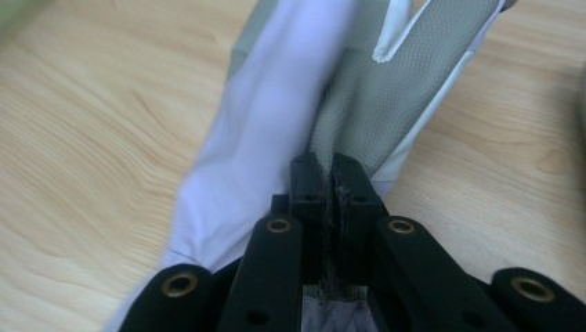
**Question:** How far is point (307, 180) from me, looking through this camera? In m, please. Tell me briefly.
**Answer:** 0.089 meters or so.

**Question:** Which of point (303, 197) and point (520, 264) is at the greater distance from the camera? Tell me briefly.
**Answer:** Point (520, 264) is farther.

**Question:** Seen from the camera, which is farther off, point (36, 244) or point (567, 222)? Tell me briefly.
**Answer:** That would be point (36, 244).

